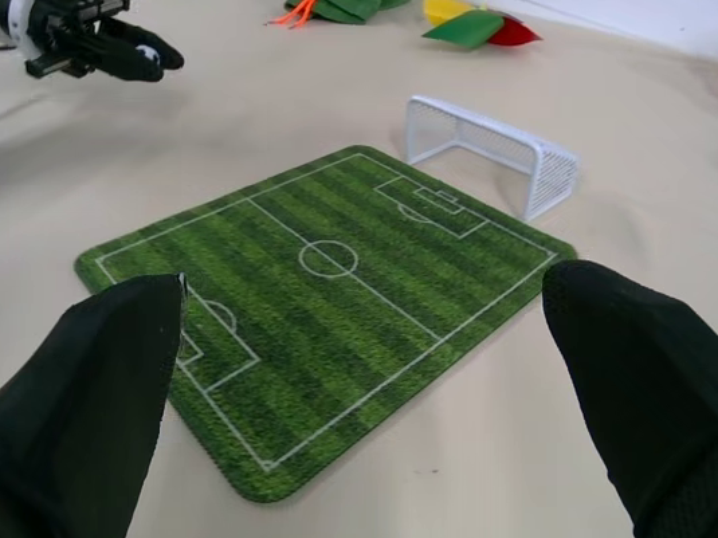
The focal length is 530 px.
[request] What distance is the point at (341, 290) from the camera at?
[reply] Approximately 29.5 centimeters.
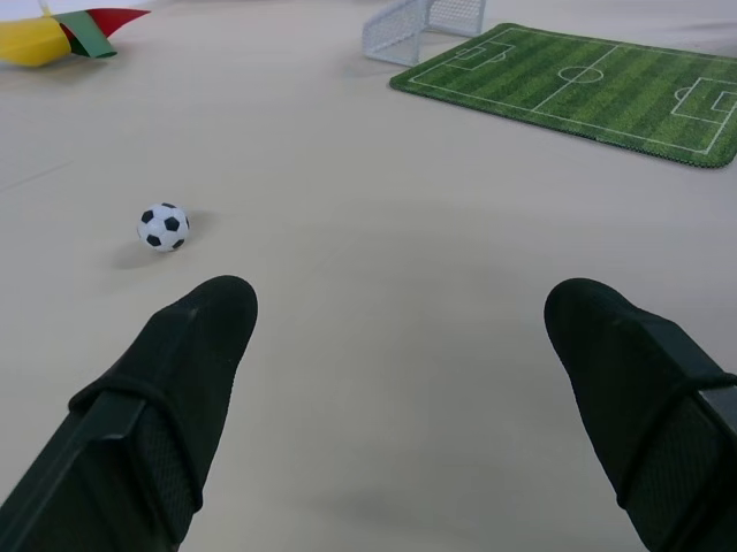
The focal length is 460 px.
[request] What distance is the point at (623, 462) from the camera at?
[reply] Approximately 7.4 centimeters.
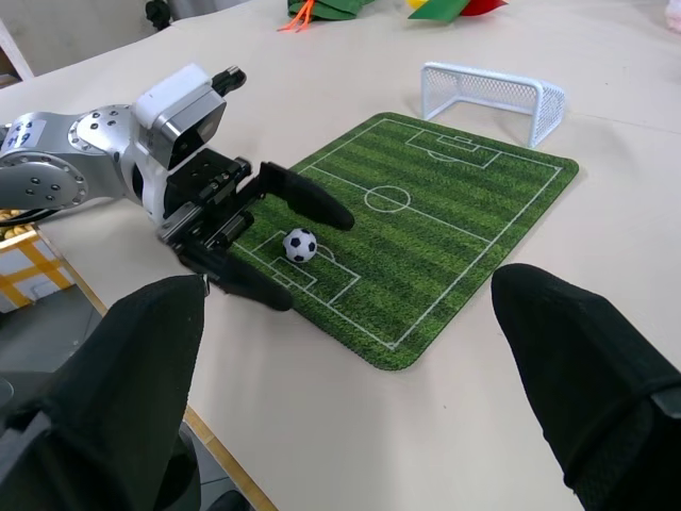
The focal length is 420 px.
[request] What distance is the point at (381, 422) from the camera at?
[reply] Approximately 20.0 centimeters.
